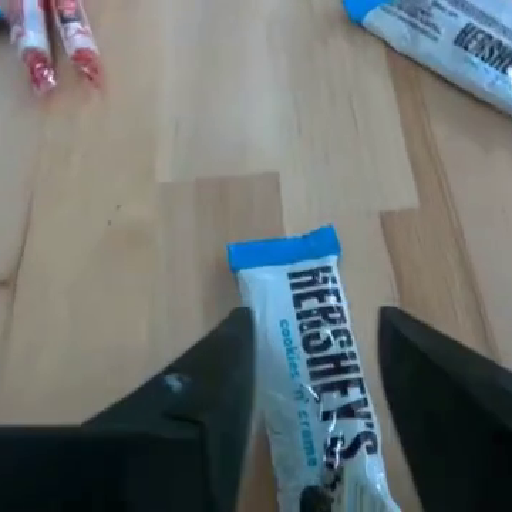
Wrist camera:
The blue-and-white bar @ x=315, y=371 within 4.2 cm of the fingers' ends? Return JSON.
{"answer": true}
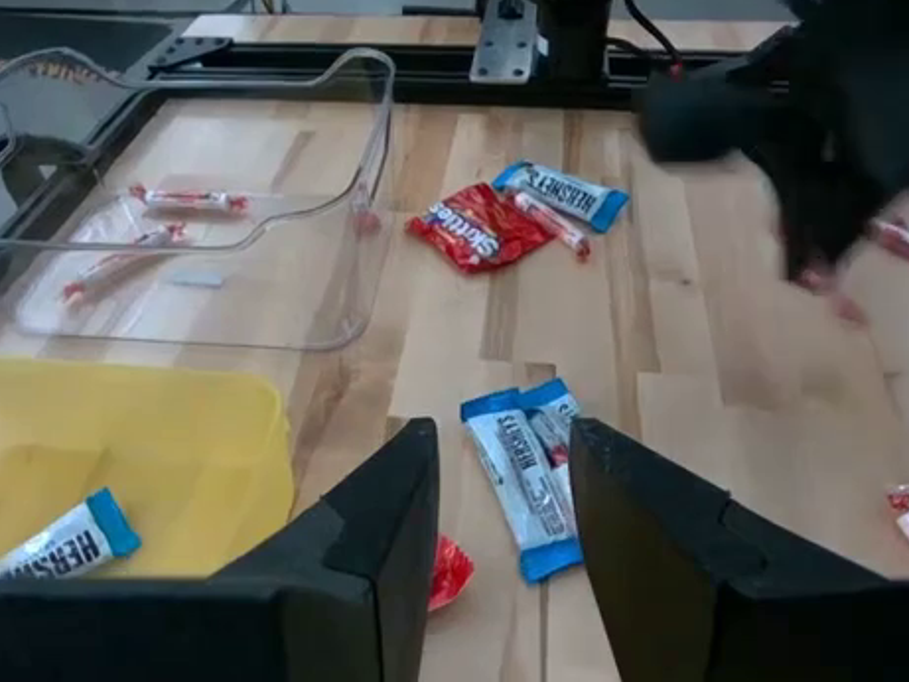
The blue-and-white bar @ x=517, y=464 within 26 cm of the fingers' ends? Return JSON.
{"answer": true}
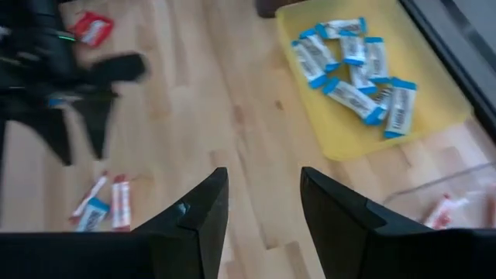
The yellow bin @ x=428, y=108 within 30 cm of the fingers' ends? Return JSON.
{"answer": false}
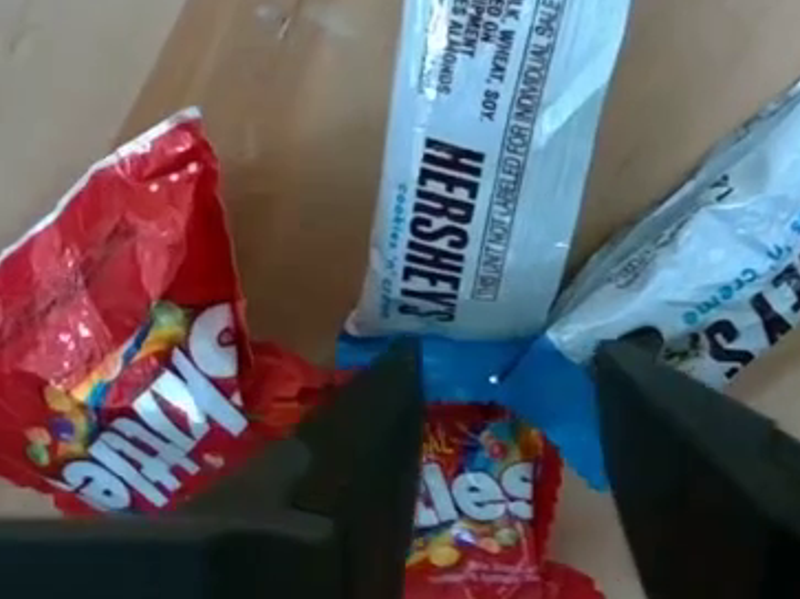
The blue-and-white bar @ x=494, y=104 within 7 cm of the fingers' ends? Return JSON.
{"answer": true}
